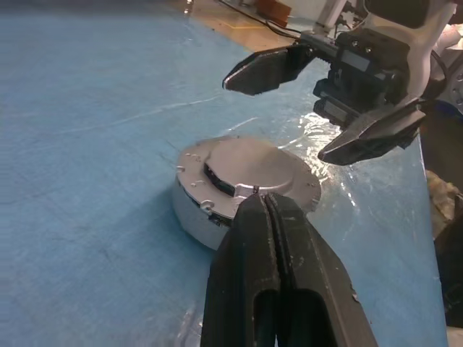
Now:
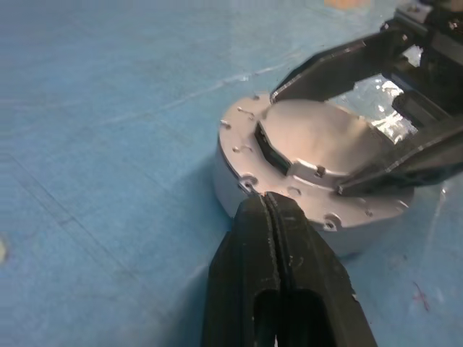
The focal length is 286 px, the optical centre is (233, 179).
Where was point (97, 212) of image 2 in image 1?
[62, 190]
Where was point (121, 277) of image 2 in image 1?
[81, 230]
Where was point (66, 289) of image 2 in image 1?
[40, 236]
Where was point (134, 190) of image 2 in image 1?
[91, 178]
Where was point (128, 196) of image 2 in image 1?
[86, 182]
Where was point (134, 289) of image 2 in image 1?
[90, 238]
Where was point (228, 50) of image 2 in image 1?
[169, 84]
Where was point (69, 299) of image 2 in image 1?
[42, 242]
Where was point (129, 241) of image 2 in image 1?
[86, 209]
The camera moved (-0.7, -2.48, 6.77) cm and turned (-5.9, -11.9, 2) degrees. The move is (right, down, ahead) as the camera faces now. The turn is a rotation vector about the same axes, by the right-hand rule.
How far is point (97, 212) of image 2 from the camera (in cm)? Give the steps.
Match in image 1: (62, 190)
Lens distortion: small
Without the rotation = (62, 190) rotated by (5.9, 11.9, -2) degrees = (135, 165)
Parallax in y = 165 - 212 = -47 px
Pixels from centre = 165 - 179 = -14 px
Depth = (focal length * move down - pixels from centre * move ahead) / parallax = (286 * (-2.48) - (-14) * 6.77) / (-47) = (-709.28 - (-94.78)) / (-47) = -614.5 / (-47) = 13.1 cm
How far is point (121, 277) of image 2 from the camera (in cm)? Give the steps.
Match in image 1: (81, 230)
Lens distortion: small
Without the rotation = (81, 230) rotated by (5.9, 11.9, -2) degrees = (153, 201)
Parallax in y = 201 - 277 = -76 px
Pixels from centre = 201 - 179 = 22 px
Depth = (focal length * move down - pixels from centre * move ahead) / parallax = (286 * (-2.48) - 22 * 6.77) / (-76) = (-709.28 - 148.94) / (-76) = -858.22 / (-76) = 11.3 cm
